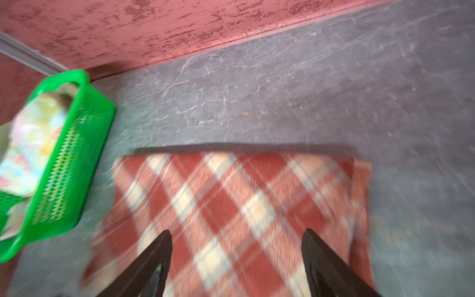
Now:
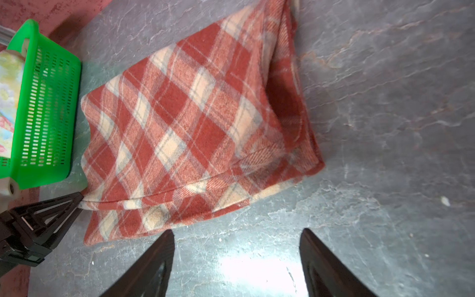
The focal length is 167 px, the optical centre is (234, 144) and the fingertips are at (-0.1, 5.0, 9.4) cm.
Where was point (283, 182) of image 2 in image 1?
out of view
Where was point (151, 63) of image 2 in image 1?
[205, 164]
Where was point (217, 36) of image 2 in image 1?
[282, 170]
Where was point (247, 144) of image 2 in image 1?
out of view
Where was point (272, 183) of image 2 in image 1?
out of view
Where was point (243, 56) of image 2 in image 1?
[314, 214]
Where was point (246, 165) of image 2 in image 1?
out of view
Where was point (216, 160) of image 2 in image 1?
out of view
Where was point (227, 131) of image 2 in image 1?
[287, 282]
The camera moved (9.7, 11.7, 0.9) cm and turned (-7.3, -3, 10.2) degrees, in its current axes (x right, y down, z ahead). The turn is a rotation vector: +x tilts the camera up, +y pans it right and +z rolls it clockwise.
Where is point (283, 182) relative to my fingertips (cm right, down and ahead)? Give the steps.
Match in image 1: out of view, so can't triangulate
Estimated depth ≈ 16.0 cm
Right of the camera = (x − centre x) × depth ÷ focal length = (283 − 234) × 16.0 ÷ 167 = 4.7 cm
Down from the camera = (y − centre y) × depth ÷ focal length = (182 − 144) × 16.0 ÷ 167 = 3.6 cm
Offset = (right, down, depth) − fingertips = (4.7, 3.6, 16.0) − (-0.1, 5.0, 9.4) = (4.8, -1.4, 6.6) cm
Between the fingers? no
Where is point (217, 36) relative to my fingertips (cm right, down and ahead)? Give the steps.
Match in image 1: (282, 170)
Lens distortion: small, but non-square pixels can throw off triangulation
Estimated depth ≈ 20.6 cm
Right of the camera ≈ -2.1 cm
Down from the camera ≈ -12.5 cm
Offset = (right, down, depth) − fingertips = (-2.1, -12.5, 20.6) − (-0.1, 5.0, 9.4) = (-2.0, -17.5, 11.2) cm
Between the fingers? no
